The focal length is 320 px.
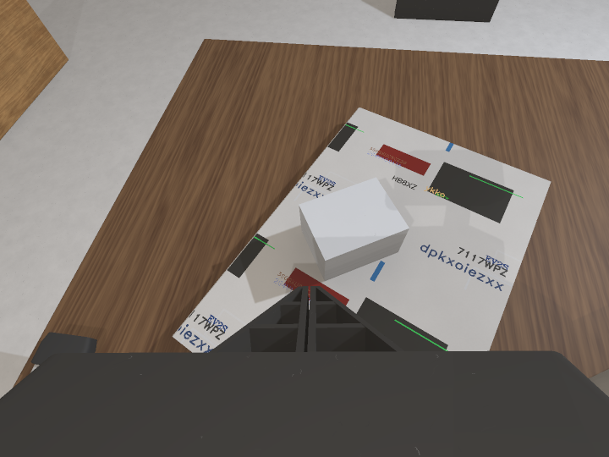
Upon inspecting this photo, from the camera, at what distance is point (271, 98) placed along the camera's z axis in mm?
311

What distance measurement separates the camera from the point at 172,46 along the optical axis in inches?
75.92

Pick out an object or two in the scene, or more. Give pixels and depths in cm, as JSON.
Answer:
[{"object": "block", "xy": [352, 228], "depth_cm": 18.4}, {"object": "plug", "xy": [63, 345], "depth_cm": 19.4}, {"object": "book", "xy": [436, 259], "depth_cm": 20.5}]

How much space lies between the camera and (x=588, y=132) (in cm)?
27.2

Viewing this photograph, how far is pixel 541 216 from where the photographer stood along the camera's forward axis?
23.4 centimetres

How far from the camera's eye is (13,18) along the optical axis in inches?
62.15

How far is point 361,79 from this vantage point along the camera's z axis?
0.319m

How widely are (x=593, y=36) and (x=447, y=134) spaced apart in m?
2.321

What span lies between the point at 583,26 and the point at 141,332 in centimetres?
263.8

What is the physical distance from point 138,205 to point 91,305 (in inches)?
3.19

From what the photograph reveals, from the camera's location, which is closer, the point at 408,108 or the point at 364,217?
the point at 364,217

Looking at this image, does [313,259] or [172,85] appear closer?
[313,259]

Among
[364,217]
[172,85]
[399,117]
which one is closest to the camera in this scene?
[364,217]

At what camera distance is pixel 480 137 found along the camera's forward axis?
0.274 metres

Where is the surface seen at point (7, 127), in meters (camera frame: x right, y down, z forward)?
(-1.479, -0.503, 1.614)

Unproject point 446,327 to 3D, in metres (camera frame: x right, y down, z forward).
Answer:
(0.081, 0.056, 0.184)

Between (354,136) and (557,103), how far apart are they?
19.2 cm

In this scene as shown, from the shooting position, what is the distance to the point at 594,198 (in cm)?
24.0
